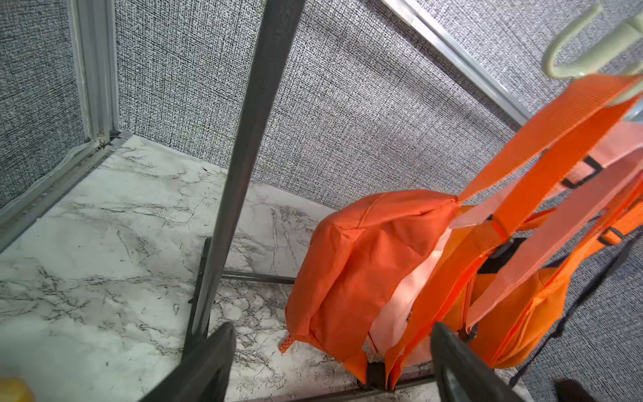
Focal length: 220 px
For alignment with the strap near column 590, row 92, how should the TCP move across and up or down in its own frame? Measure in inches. right 6.8 in, then up 3.3 in
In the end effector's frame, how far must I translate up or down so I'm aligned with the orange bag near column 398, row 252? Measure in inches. down 2.0 in
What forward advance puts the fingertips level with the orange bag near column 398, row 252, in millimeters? 116 mm
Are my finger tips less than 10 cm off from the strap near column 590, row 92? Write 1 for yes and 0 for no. 0
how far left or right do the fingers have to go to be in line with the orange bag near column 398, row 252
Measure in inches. right 2.7 in
